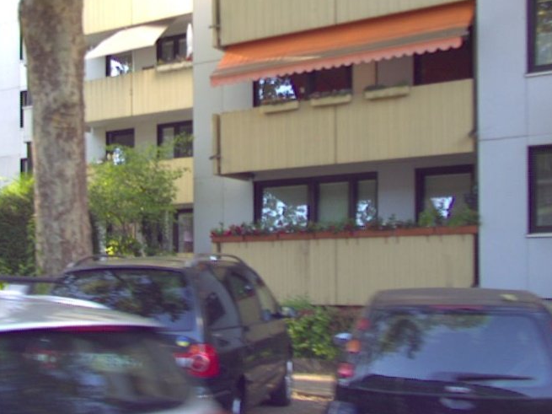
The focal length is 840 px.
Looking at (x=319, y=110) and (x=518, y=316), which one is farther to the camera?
(x=319, y=110)

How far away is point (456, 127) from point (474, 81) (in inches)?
33.7

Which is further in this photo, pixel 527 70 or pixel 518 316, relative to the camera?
pixel 527 70

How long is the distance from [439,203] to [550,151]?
2.74 meters

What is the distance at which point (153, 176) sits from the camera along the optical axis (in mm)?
20017

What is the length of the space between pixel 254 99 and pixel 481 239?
257 inches

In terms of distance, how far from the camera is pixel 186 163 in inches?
976

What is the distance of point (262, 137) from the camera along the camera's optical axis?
17916 mm

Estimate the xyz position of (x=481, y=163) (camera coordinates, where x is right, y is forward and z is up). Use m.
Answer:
(4.00, 17.85, 0.79)

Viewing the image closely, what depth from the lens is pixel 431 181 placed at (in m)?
18.5

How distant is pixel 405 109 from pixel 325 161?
2884 mm

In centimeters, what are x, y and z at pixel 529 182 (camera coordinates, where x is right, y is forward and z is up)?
(431, 1570, 37)

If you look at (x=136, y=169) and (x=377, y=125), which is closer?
(x=377, y=125)

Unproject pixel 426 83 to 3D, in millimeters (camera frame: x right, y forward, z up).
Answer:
(2727, 16629, 2217)

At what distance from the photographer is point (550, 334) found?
219 inches

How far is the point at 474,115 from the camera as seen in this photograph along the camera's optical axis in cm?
1634

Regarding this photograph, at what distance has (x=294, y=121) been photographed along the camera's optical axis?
17.7 m

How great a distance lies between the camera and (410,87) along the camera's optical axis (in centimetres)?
1674

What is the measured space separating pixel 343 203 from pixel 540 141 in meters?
4.79

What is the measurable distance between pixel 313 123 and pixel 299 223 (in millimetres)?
1988

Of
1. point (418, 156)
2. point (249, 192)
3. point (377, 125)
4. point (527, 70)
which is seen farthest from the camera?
point (249, 192)

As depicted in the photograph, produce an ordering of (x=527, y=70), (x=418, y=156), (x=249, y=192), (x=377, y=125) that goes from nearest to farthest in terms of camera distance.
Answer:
(x=527, y=70), (x=377, y=125), (x=418, y=156), (x=249, y=192)

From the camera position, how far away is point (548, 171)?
17075mm
